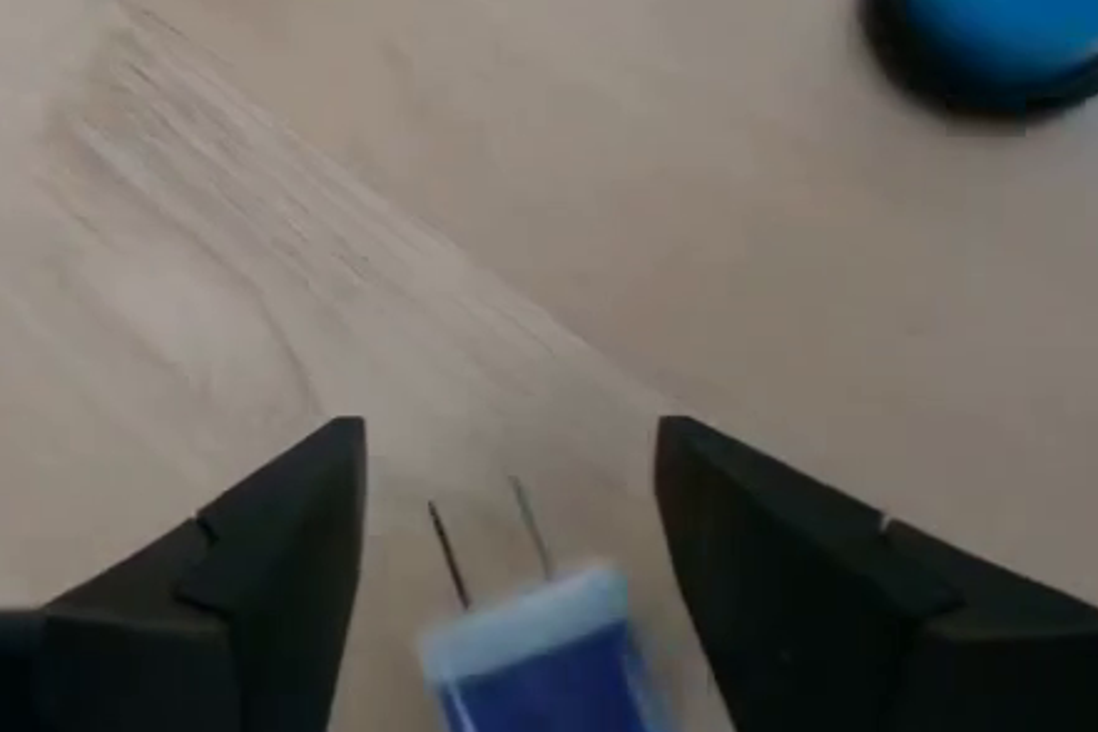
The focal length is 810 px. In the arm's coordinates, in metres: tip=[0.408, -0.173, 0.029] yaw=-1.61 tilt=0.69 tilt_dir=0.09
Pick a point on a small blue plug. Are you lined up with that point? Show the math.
Small blue plug: at (541, 653)
Spot straight below the gripper: (514, 472)
Error right in the picture ≈ 0.003 m
Error up in the picture ≈ -0.027 m
Picture right, in the arm's axes = (cos(yaw), sin(yaw)) = (cos(-1.61), sin(-1.61)) = (-0.039, -0.999)
Picture up, in the arm's axes = (-sin(yaw), cos(yaw)) = (0.999, -0.039)
Move = error right × picture right + error up × picture up = 0.003 × (-0.039, -0.999) + (-0.027) × (0.999, -0.039) = (-0.027, -0.002) m
Target = tip + move = (0.408, -0.173) + (-0.027, -0.002) = (0.381, -0.175) m
Length of the move = √((-0.027)² + (-0.002)²) = 0.027 m
Lined up (within 0.02 m)? 0.027 ≥ 0.02, so no
